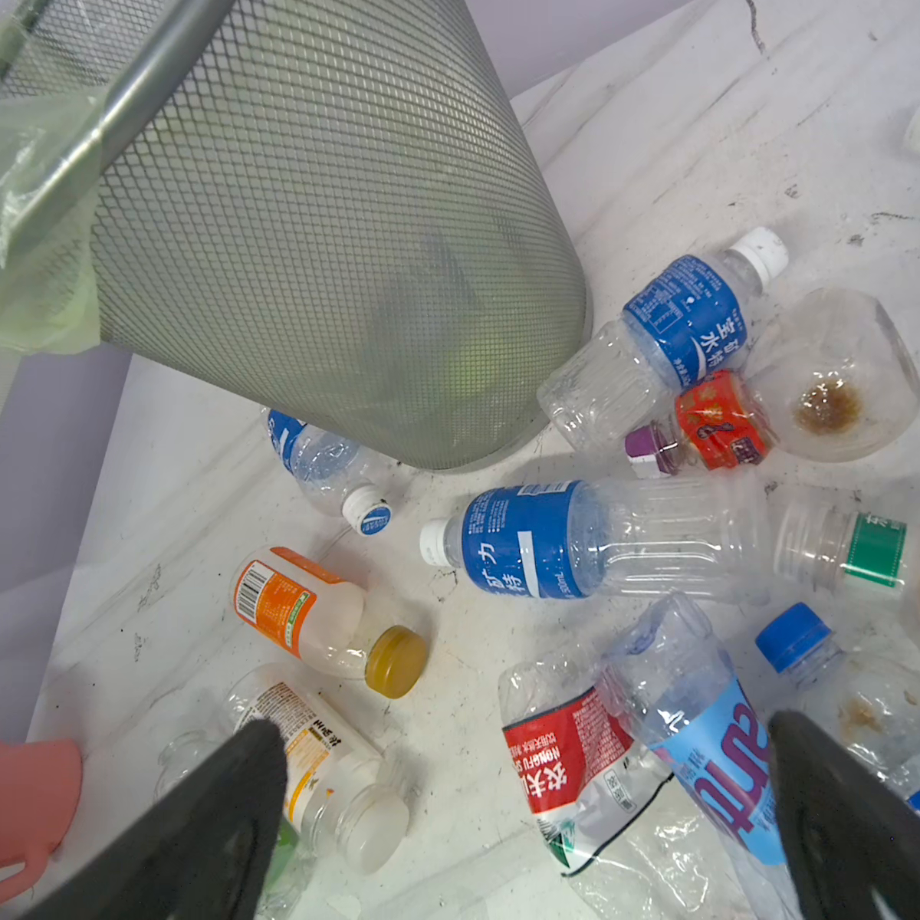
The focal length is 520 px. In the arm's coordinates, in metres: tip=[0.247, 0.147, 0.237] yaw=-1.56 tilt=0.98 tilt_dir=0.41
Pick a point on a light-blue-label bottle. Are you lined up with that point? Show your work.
Light-blue-label bottle: at (709, 741)
Going straight down, the gripper lands at: (682, 709)
Gap right in the picture ≈ 0.008 m
Gap up in the picture ≈ -0.010 m
Picture right, in the arm's axes = (cos(yaw), sin(yaw)) = (cos(-1.56), sin(-1.56)) = (0.011, -1.000)
Picture up, in the arm's axes = (-sin(yaw), cos(yaw)) = (1.000, 0.011)
Move = gap right * picture right + gap up * picture up = 0.008 * (0.011, -1.000) + (-0.010) * (1.000, 0.011) = (-0.010, -0.008) m
New position = tip + move = (0.247, 0.147) + (-0.010, -0.008) = (0.237, 0.139) m
Length of the move = sqrt((-0.010)^2 + (-0.008)^2) = 0.013 m
Lined up (within 0.02 m)? 0.013 < 0.02, so yes
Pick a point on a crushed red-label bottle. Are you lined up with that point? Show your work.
Crushed red-label bottle: at (567, 757)
Going straight down, the gripper lands at: (682, 709)
Gap right in the picture ≈ -0.066 m
Gap up in the picture ≈ -0.021 m
Picture right, in the arm's axes = (cos(yaw), sin(yaw)) = (cos(-1.56), sin(-1.56)) = (0.011, -1.000)
Picture up, in the arm's axes = (-sin(yaw), cos(yaw)) = (1.000, 0.011)
Move = gap right * picture right + gap up * picture up = -0.066 * (0.011, -1.000) + (-0.021) * (1.000, 0.011) = (-0.022, 0.066) m
New position = tip + move = (0.247, 0.147) + (-0.022, 0.066) = (0.225, 0.213) m
Length of the move = sqrt((-0.022)^2 + 0.066^2) = 0.070 m
Lined up (within 0.02 m)? 0.070 >= 0.02, so no
